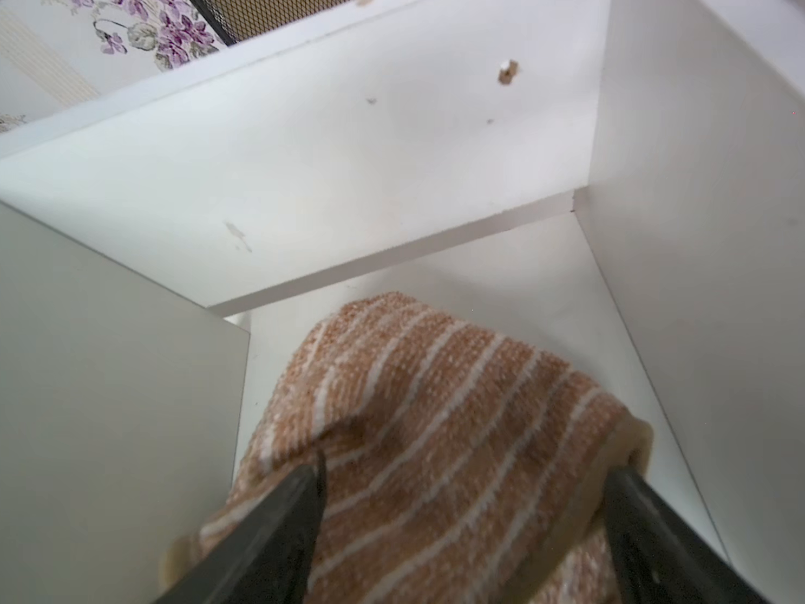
Operator: What lateral offset do the fingertips have to make up to be aligned with the striped tan-pink cloth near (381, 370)?
Robot: Left by 24mm.
Operator: In the direction the gripper is pointing, how far off is the striped tan-pink cloth?
Robot: 28mm.
Operator: What is the vertical displacement of the striped tan-pink cloth from the gripper axis in the gripper's own frame?
Robot: Up by 12mm.
